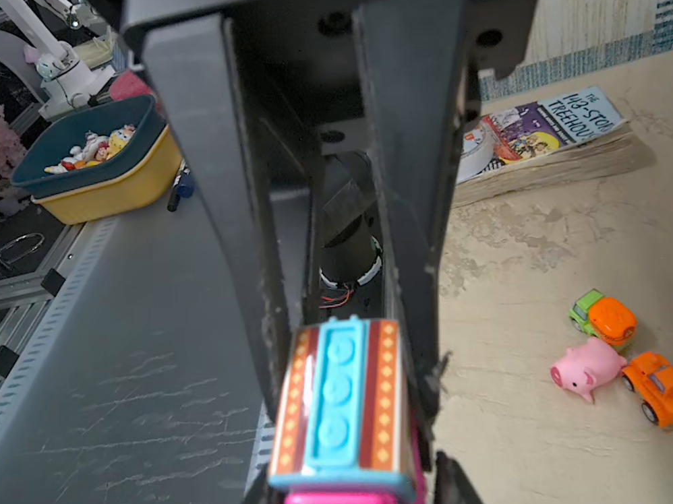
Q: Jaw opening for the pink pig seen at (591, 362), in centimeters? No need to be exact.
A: 4 cm
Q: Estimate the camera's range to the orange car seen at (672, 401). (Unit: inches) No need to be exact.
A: 12 in
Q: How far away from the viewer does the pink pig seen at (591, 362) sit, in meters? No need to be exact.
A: 0.32 m
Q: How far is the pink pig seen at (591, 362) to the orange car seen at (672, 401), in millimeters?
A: 50 mm
